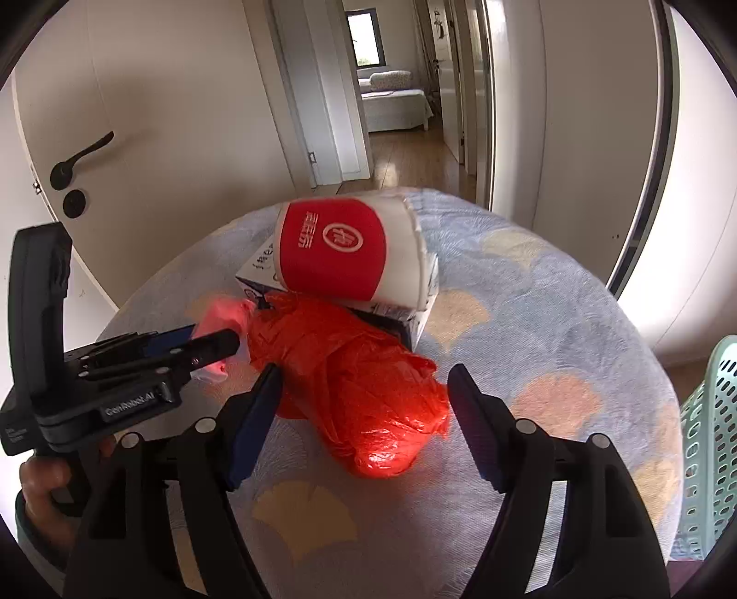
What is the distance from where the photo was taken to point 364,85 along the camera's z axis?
11.061ft

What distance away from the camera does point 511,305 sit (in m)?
0.169

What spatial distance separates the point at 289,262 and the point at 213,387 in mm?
114

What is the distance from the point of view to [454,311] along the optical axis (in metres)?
0.176

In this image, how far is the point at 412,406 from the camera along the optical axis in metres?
0.097

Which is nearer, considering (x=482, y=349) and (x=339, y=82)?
(x=482, y=349)

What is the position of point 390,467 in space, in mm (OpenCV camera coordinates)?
(9, 64, 95)

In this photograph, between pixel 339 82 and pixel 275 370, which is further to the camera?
pixel 339 82

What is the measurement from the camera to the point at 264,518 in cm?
10.8

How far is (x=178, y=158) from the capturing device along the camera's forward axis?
1.654ft

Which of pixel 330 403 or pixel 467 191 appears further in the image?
pixel 467 191

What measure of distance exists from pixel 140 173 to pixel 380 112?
10.837ft

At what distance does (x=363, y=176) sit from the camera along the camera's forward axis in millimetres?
2203

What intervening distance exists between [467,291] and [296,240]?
0.386 feet

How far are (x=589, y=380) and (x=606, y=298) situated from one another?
71 millimetres

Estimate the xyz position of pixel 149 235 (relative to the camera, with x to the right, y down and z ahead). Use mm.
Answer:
(-471, -138, 467)

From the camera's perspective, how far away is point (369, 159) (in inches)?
84.10
